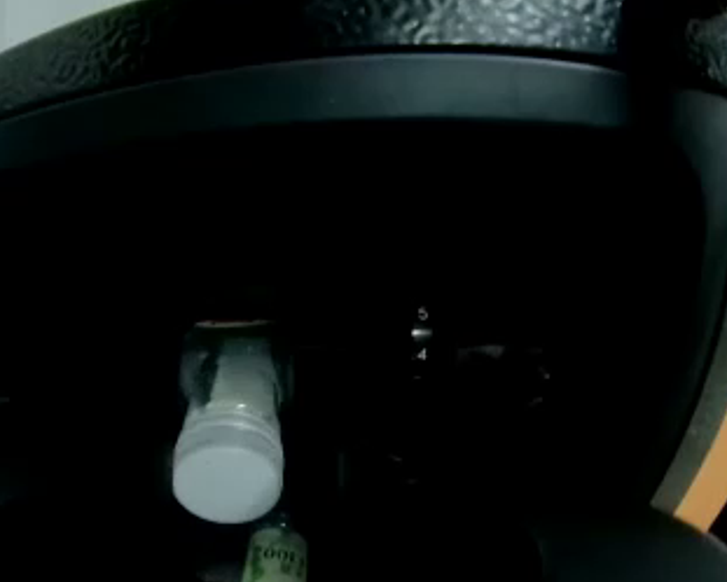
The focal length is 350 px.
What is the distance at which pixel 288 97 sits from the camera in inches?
2.33

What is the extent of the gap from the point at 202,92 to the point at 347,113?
29mm

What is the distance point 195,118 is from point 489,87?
0.056m

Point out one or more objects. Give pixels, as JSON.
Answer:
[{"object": "green-labelled bottle", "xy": [272, 569]}, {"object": "white-capped bottle", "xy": [227, 433]}]

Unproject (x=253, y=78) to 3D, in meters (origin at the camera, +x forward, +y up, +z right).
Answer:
(0.057, 0.040, -0.019)

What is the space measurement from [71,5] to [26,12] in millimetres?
72

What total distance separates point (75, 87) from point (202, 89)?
3.3 cm

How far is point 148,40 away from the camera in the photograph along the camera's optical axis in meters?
0.053

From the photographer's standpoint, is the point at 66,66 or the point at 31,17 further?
the point at 31,17

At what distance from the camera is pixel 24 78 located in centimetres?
5.1

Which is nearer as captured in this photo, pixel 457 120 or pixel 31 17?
pixel 457 120

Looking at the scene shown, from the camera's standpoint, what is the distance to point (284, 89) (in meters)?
0.059

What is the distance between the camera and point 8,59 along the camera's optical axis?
0.049 metres

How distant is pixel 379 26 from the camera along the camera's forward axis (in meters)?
0.057

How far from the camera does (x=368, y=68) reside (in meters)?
0.059

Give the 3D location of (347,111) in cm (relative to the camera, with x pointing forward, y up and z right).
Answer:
(6.1, 3.3, -0.2)

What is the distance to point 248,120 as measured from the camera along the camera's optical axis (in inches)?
2.36
